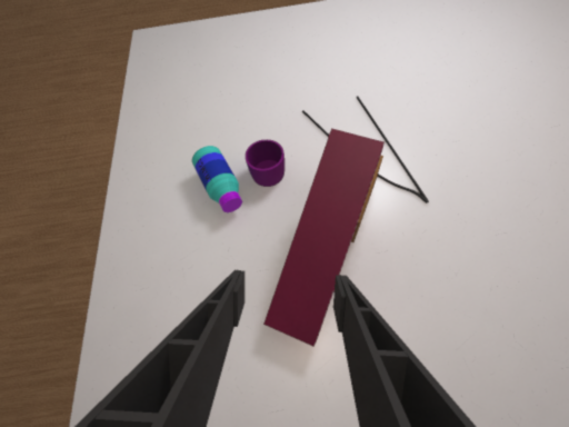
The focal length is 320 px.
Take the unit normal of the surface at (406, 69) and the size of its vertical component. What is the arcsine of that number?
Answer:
about 90 degrees
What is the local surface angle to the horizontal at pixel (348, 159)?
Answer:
about 25 degrees
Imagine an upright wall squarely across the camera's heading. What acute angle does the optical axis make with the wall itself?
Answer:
about 29 degrees
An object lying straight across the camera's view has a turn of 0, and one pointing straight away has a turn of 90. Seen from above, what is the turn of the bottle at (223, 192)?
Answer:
about 62 degrees
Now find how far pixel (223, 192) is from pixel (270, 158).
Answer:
about 10 centimeters
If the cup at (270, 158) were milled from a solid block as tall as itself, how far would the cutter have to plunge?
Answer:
about 4 centimeters
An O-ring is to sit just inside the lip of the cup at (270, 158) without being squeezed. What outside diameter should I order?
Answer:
about 5 centimeters
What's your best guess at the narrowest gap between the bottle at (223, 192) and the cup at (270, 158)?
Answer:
about 2 centimeters
